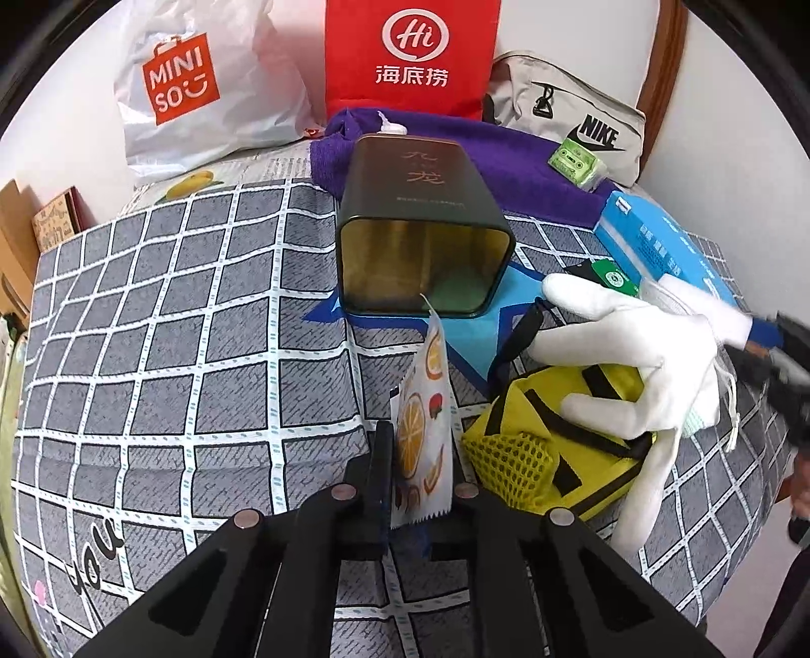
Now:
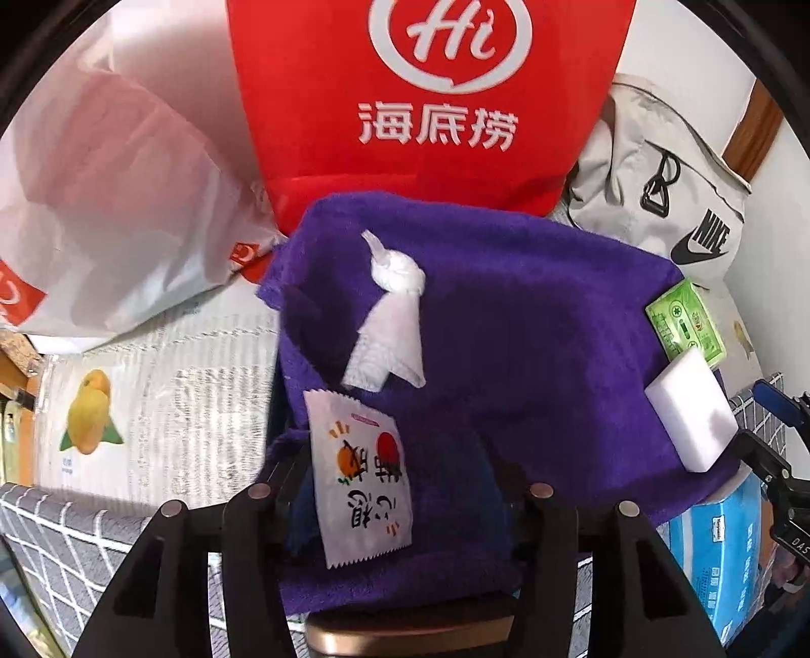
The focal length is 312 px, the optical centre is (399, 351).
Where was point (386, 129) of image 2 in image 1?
[388, 77]
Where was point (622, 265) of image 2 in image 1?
[526, 143]
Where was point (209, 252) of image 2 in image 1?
[297, 121]
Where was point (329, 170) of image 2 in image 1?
[360, 96]
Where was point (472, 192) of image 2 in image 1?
[430, 109]
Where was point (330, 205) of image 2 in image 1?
[360, 109]
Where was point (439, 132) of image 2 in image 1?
[411, 79]
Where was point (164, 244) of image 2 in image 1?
[281, 105]
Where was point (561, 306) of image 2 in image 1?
[484, 151]
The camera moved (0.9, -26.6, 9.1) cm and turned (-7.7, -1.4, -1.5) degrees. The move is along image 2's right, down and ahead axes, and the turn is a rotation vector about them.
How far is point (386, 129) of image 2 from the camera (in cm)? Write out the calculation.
Match in image 1: (388, 77)
Lens distortion: too large to triangulate
Depth by eye ~ 14.7 cm
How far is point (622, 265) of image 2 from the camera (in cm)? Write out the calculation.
Match in image 1: (526, 143)
Lens distortion: too large to triangulate
Depth by eye ~ 21.0 cm
